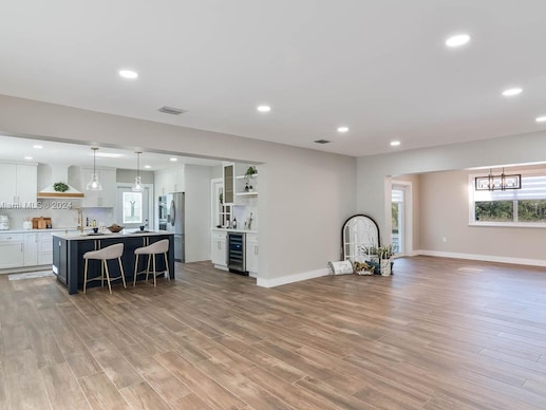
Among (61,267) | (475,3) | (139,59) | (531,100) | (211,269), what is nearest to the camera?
(475,3)

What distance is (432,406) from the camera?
2291mm

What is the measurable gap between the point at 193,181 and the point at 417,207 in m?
6.67

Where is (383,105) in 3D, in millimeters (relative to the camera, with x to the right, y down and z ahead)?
(1322, -1189, 3850)

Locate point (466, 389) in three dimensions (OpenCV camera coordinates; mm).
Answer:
(1502, 1431, 2502)

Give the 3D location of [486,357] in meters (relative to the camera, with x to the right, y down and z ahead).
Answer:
(2.01, 1.44, 3.03)

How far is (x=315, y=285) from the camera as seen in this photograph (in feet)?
19.7

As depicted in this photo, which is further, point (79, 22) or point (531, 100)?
point (531, 100)

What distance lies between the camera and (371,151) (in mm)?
7043

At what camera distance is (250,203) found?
7401mm

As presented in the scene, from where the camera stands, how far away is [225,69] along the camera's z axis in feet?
9.31

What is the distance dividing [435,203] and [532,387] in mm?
7706

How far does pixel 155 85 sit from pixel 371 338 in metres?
3.45

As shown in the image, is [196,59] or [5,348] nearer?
[196,59]

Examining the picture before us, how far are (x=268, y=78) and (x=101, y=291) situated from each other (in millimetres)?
4923

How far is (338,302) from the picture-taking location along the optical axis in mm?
4889

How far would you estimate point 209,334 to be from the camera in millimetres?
3681

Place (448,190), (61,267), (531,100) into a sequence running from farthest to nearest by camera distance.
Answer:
(448,190) > (61,267) > (531,100)

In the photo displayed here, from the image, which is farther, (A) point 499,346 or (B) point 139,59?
(A) point 499,346

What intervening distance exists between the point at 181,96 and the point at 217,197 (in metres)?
5.53

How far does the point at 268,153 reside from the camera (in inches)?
234

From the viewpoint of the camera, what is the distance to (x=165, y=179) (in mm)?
9683

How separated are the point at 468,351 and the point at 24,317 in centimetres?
535
